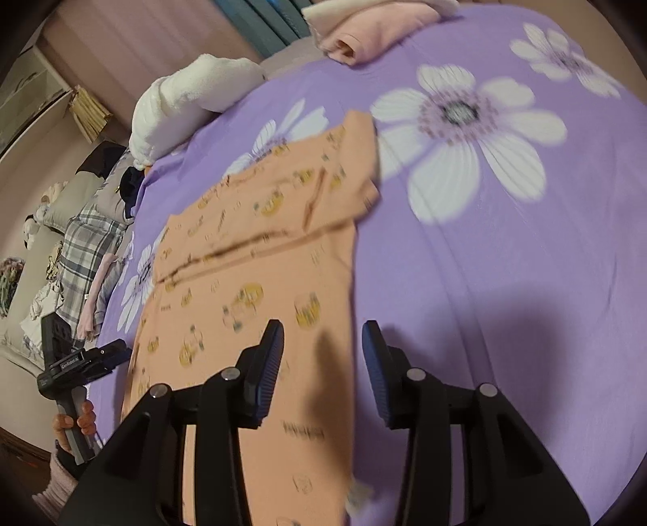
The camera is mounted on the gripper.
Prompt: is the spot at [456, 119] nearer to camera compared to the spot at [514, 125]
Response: No.

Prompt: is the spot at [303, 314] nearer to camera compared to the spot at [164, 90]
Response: Yes.

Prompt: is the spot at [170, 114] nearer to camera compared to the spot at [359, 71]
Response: No.

